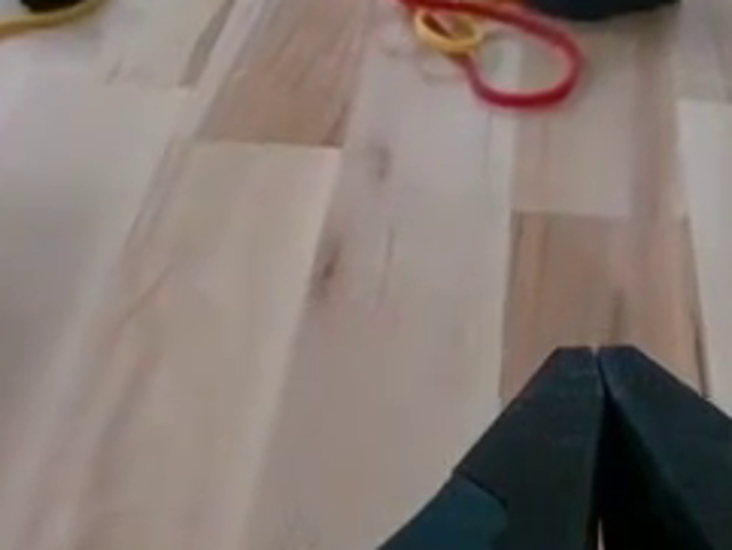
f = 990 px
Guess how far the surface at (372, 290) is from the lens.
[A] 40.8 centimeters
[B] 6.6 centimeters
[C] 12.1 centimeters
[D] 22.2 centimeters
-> [D] 22.2 centimeters
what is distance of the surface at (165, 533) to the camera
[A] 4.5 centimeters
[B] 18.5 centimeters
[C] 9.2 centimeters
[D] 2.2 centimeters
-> [B] 18.5 centimeters
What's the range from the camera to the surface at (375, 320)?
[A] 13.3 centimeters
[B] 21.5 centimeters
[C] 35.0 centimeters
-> [B] 21.5 centimeters
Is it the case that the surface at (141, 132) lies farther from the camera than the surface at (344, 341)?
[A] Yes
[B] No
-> [A] Yes
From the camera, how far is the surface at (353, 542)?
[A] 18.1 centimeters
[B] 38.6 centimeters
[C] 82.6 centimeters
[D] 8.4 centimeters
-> [A] 18.1 centimeters
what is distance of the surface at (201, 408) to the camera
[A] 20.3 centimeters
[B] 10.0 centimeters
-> [A] 20.3 centimeters
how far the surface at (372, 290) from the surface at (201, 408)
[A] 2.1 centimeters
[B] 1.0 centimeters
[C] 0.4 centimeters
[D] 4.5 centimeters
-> [D] 4.5 centimeters
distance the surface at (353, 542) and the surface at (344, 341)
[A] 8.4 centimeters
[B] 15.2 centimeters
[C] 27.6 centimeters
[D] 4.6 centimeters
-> [D] 4.6 centimeters
